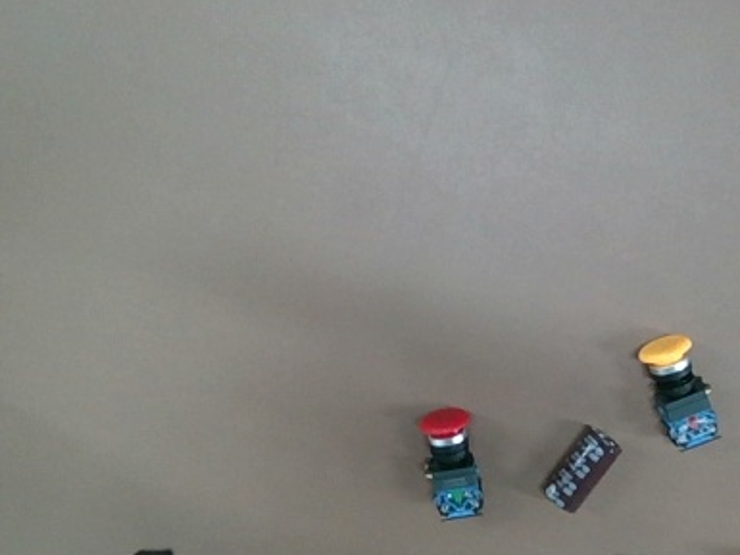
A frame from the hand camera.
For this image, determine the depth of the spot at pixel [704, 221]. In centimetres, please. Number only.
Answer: 52.2
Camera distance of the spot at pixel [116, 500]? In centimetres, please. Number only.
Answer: 60.5
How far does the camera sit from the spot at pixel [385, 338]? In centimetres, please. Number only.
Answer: 56.3
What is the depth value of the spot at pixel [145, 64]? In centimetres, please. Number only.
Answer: 56.0
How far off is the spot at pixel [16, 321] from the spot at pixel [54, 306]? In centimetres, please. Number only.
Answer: 3.3
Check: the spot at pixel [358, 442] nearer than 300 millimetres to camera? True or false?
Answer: false
